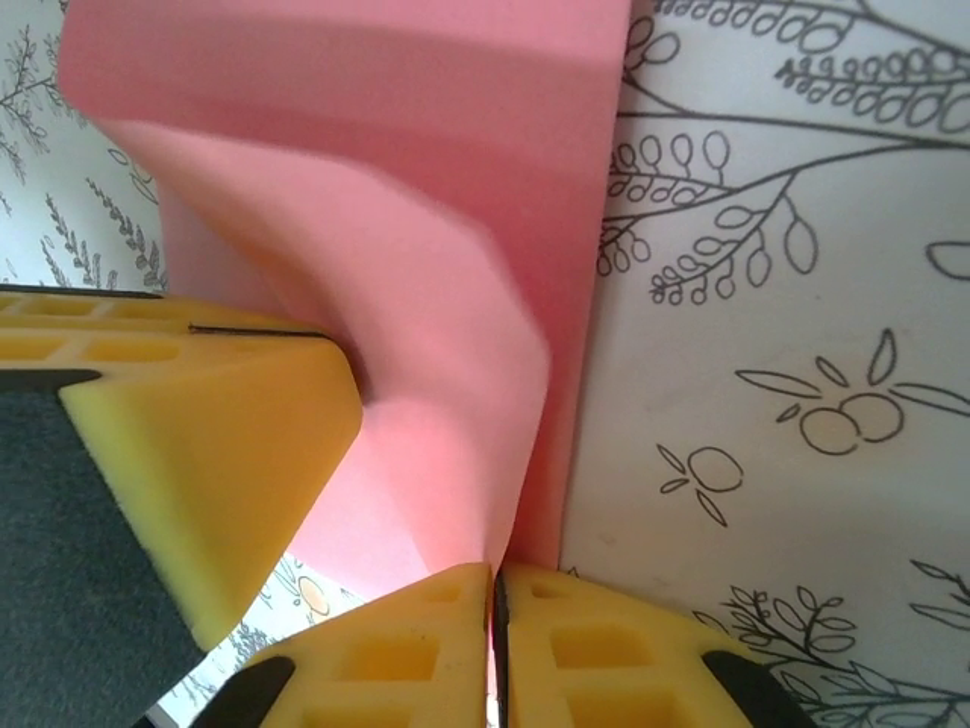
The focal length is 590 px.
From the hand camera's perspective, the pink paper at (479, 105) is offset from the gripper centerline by 3 in up.
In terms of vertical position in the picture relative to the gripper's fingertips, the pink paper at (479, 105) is further up.
